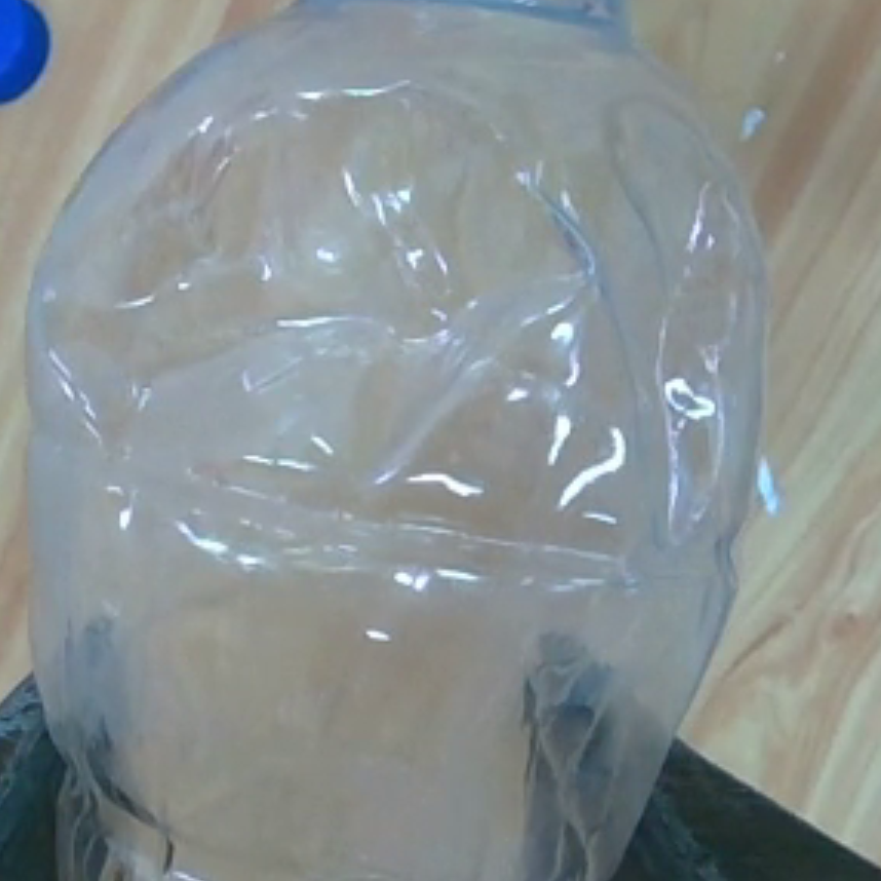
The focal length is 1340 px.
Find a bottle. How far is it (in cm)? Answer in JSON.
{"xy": [401, 300], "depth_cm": 8.8}
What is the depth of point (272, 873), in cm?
8.8
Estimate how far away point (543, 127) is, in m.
0.09
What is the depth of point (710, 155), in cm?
9.5
